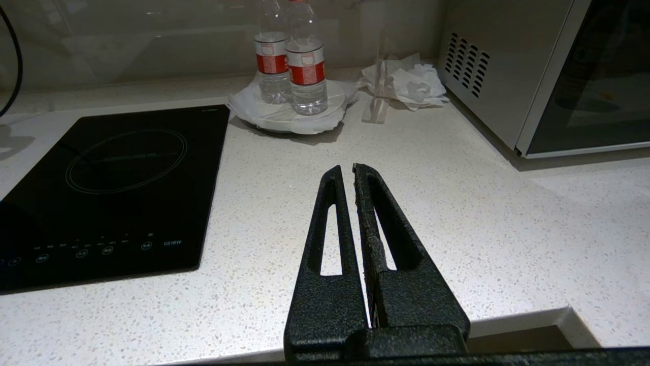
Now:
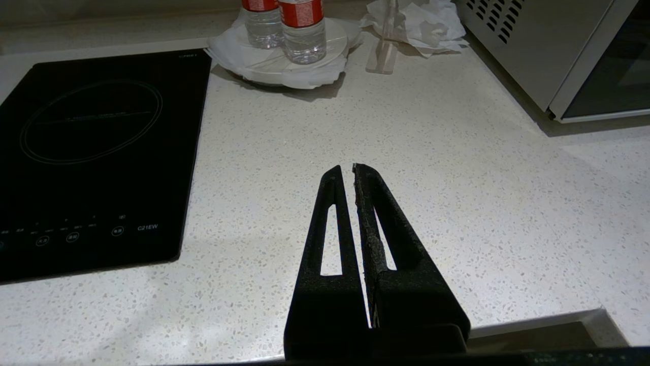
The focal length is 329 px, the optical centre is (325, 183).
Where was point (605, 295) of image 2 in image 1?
[571, 296]
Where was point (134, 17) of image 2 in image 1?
[166, 80]
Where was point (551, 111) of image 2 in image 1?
[518, 149]
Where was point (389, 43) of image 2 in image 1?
[381, 100]
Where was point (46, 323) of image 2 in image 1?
[82, 320]
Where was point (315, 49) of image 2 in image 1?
[317, 103]
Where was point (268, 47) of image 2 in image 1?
[278, 102]
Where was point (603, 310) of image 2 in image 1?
[570, 308]
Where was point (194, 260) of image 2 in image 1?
[212, 269]
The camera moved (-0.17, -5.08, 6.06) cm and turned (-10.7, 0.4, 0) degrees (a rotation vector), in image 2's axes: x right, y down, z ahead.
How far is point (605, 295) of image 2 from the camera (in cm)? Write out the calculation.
In image 1: (571, 296)
Lens distortion: small
Without the rotation = (571, 296) rotated by (10.7, -0.4, 0) degrees = (557, 230)
Parallax in y = 230 - 295 = -65 px
Pixels from centre = 230 - 183 = 47 px
Depth = (focal length * move down - pixels from centre * move ahead) / parallax = (329 * (-5.08) - 47 * 6.06) / (-65) = (-1671.32 - 284.82) / (-65) = -1956.14 / (-65) = 30.1 cm
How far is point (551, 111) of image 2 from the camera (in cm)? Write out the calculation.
In image 1: (518, 149)
Lens distortion: small
Without the rotation = (518, 149) rotated by (10.7, -0.4, 0) degrees = (522, 85)
Parallax in x = 522 - 551 = -29 px
Pixels from centre = 522 - 325 = 197 px
Depth = (focal length * move right - pixels from centre * move ahead) / parallax = (329 * (-0.17) - 197 * 6.06) / (-29) = (-55.93 - 1193.82) / (-29) = -1249.75 / (-29) = 43.1 cm
